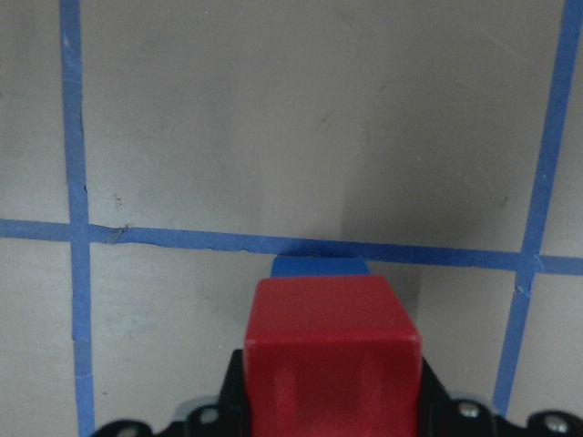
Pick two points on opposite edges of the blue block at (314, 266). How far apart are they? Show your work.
Real size ≈ 4.8 cm
Endpoints: (271, 266), (367, 266)
Apparent size = 367 - 271 = 96 px
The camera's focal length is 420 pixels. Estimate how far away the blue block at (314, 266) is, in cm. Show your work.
Depth = focal length × real size / apparent size = 420 × 4.8 / 96 = 21.0 cm
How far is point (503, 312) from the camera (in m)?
0.230
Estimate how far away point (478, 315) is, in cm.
23.1
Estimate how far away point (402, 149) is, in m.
0.212
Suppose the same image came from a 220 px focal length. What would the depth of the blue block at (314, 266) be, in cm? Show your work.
Depth = focal length × real size / apparent size = 220 × 4.8 / 96 = 11.0 cm
